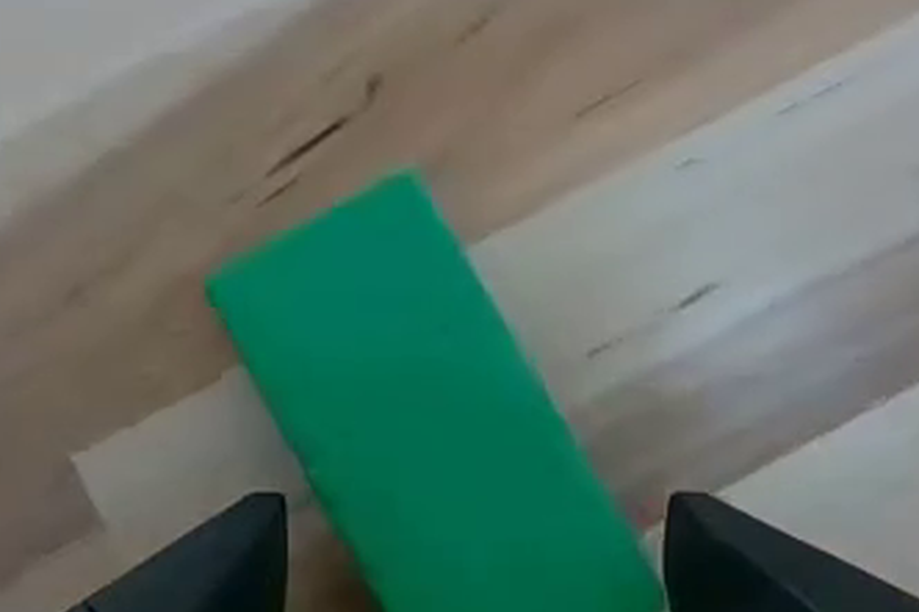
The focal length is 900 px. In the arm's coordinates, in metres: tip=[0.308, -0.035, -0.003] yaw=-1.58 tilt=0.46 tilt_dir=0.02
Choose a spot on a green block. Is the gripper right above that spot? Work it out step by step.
Green block: at (441, 441)
Where the gripper would land: (487, 539)
Error right in the picture ≈ -0.006 m
Error up in the picture ≈ 0.012 m
Picture right, in the arm's axes = (cos(yaw), sin(yaw)) = (cos(-1.58), sin(-1.58)) = (-0.009, -1.000)
Picture up, in the arm's axes = (-sin(yaw), cos(yaw)) = (1.000, -0.009)
Move = error right * picture right + error up * picture up = -0.006 * (-0.009, -1.000) + 0.012 * (1.000, -0.009) = (0.012, 0.006) m
Goal = tip + move = (0.308, -0.035) + (0.012, 0.006) = (0.320, -0.029) m
Distance to move = sqrt(0.012^2 + 0.006^2) = 0.013 m
Lined up (within 0.02 m)? 0.013 < 0.02, so yes
